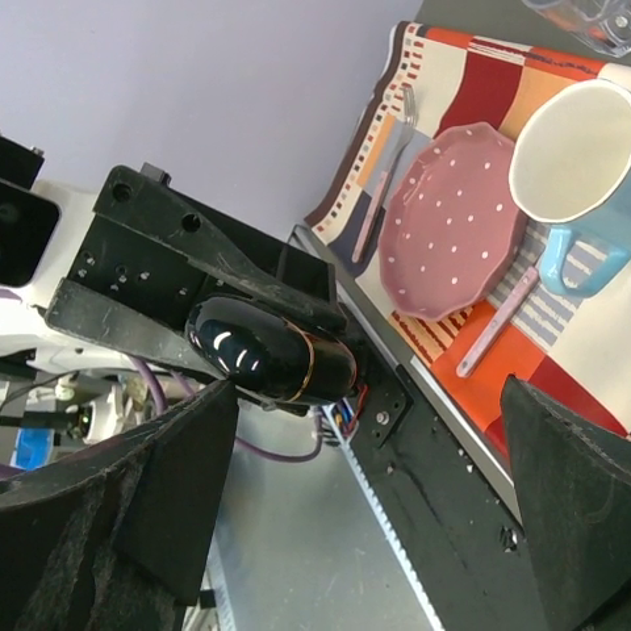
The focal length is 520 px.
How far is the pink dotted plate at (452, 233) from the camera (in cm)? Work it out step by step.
True size: about 18.8 cm
Edge pixels: (413, 316), (495, 132)
Size in the image = sqrt((495 - 413)^2 + (316 - 132)^2) = 201 px
Depth = focal length * true size / size in the image = 520 * 18.8 / 201 = 48.6 cm
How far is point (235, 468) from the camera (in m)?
0.81
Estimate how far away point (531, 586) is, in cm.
37.4
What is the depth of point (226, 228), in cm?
22.2
